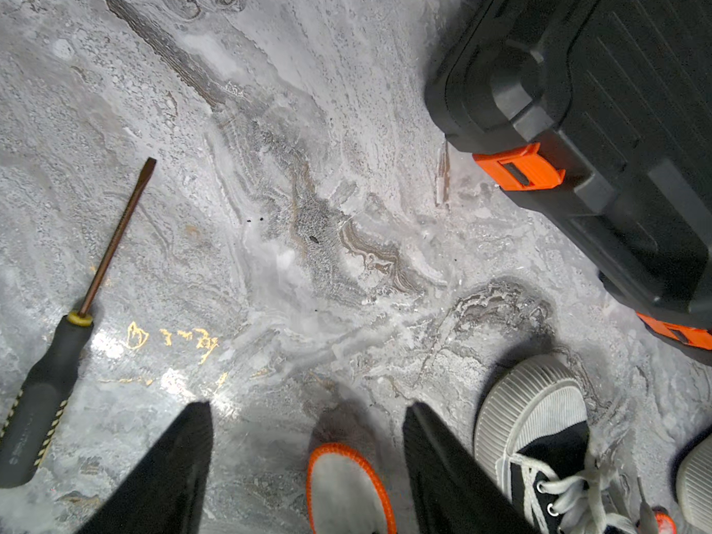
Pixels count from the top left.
lateral move to align with the shoe near (x=563, y=489) = right by 0.196 meters
left-right and up-down from the gripper axis to the sneaker near (x=350, y=489) = right by 0.031 meters, down by 0.191 meters
tool tip to the sneaker near (x=350, y=489) along axis = 0.086 meters
Vertical gripper aim correction toward the shoe near (x=563, y=489) (wrist cam) = down
